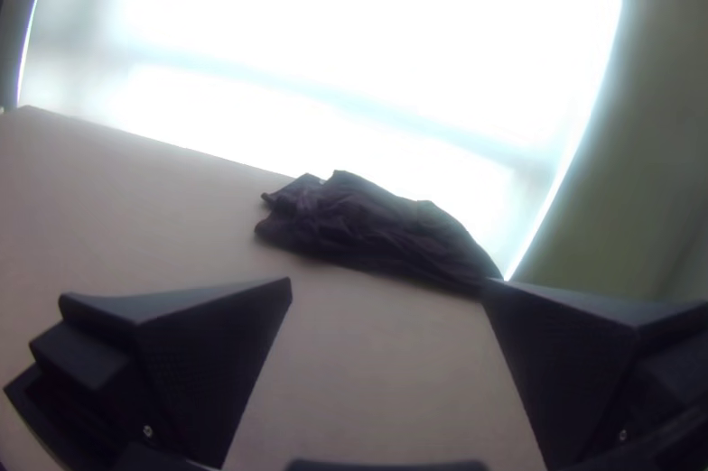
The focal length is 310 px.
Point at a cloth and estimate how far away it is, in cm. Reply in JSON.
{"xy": [374, 226], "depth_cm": 40.4}
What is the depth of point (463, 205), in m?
0.730
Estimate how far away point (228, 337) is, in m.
0.065
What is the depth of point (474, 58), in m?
0.598
